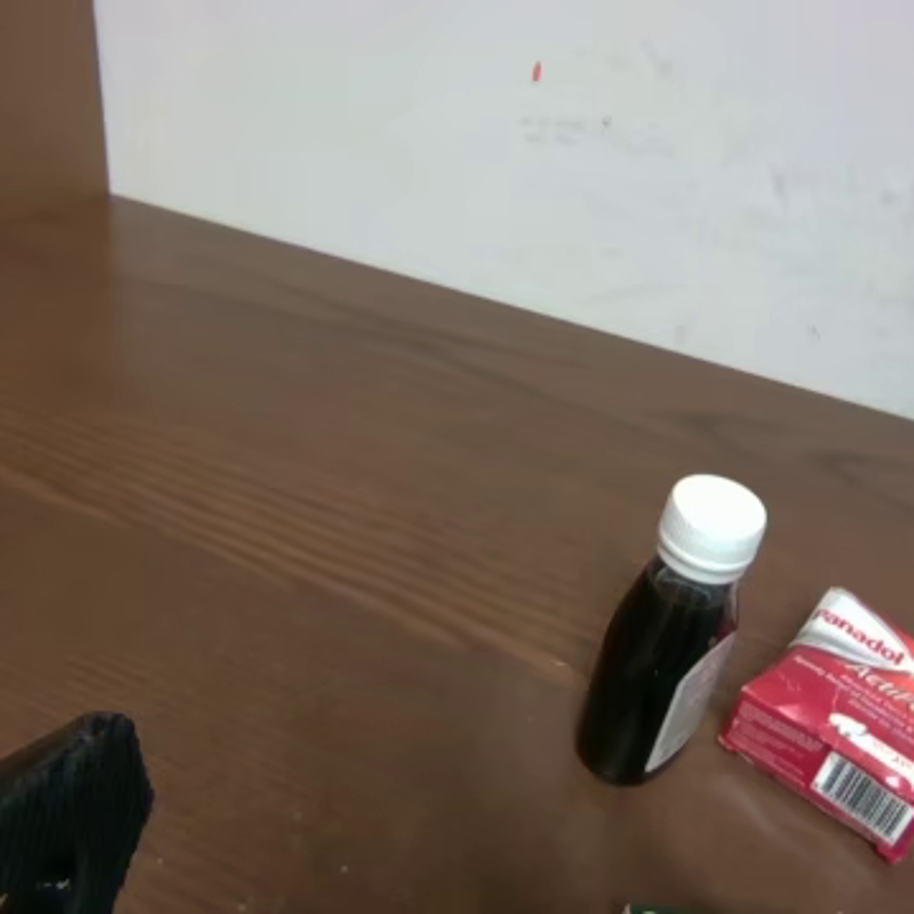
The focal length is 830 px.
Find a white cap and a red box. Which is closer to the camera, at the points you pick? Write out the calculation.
White cap: pixel (709, 531), depth ≈ 23.9 cm
Red box: pixel (834, 719), depth ≈ 28.6 cm
Depths: 23.9 < 28.6
Closer to the camera: white cap
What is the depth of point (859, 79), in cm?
49.7
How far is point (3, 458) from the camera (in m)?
0.388
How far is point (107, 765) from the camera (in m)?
0.088
